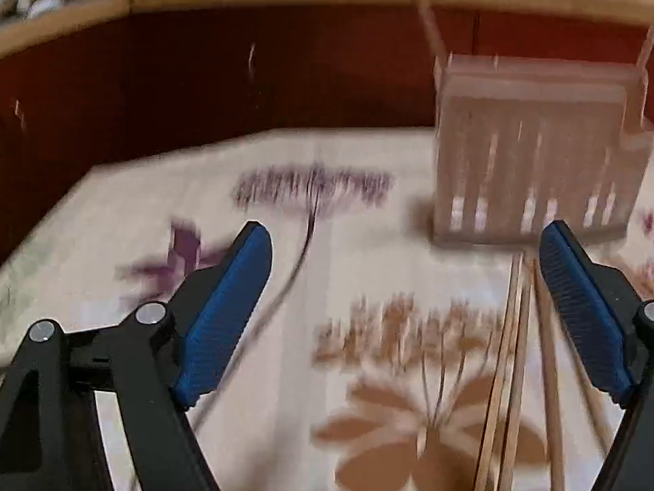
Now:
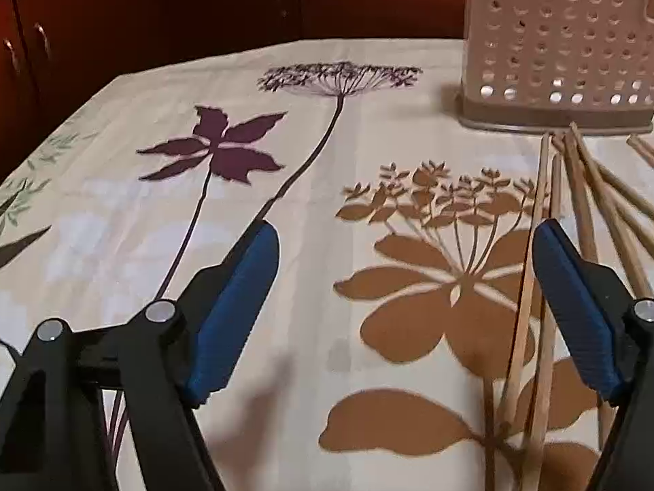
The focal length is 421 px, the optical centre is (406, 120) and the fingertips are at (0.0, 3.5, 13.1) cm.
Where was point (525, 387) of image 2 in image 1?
out of view
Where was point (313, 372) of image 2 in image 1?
out of view
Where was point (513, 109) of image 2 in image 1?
[483, 237]
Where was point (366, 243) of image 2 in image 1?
[338, 384]
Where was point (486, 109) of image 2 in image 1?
[456, 236]
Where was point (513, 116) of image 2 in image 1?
[484, 240]
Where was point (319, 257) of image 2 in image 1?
[296, 398]
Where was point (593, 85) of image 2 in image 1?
[565, 207]
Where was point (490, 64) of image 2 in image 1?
[460, 190]
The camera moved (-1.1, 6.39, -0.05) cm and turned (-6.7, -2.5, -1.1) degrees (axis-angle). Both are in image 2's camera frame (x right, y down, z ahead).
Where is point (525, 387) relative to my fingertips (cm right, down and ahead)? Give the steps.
Same point in image 1: out of view, so can't triangulate
Estimated depth ≈ 15.1 cm
Right of the camera ≈ 5.2 cm
Down from the camera ≈ 11.6 cm
Offset = (right, down, depth) - fingertips = (5.2, 11.6, 15.1) - (0.0, 3.5, 13.1) = (5.2, 8.1, 2.0) cm
Between the fingers? no
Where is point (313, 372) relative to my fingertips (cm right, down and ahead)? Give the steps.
Same point in image 1: out of view, so can't triangulate
Estimated depth ≈ 15.7 cm
Right of the camera ≈ -4.1 cm
Down from the camera ≈ 11.0 cm
Offset = (right, down, depth) - fingertips = (-4.1, 11.0, 15.7) - (0.0, 3.5, 13.1) = (-4.1, 7.5, 2.6) cm
Between the fingers? no
